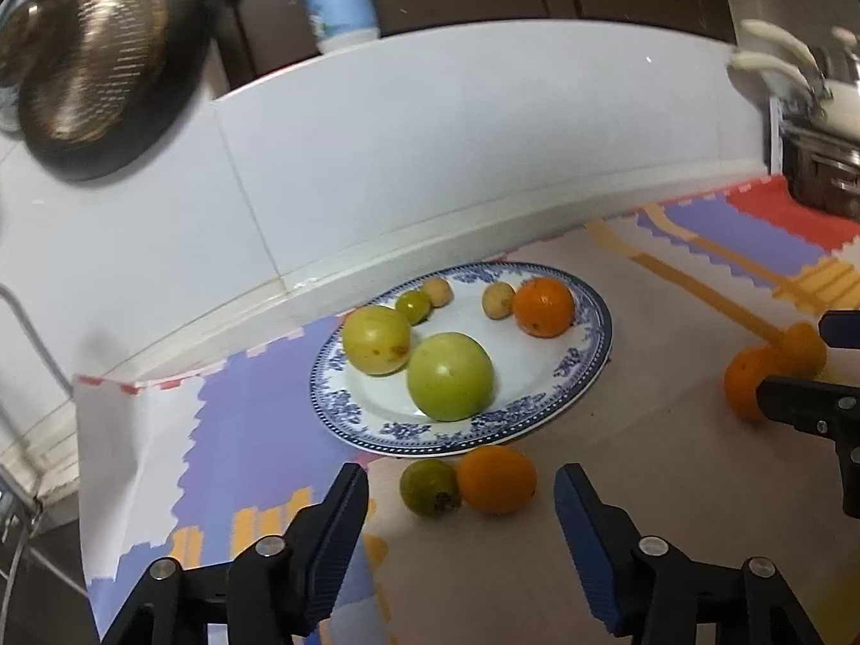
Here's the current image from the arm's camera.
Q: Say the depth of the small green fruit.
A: About 6.7 inches.
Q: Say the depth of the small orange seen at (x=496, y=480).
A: About 6.4 inches.
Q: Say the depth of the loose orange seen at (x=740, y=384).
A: About 6.4 inches.
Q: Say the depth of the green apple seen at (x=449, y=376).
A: About 8.1 inches.
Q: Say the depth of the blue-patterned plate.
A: About 8.5 inches.
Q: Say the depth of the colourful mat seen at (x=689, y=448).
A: About 6.8 inches.
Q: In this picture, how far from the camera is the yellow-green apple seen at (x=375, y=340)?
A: Its depth is about 9.9 inches.
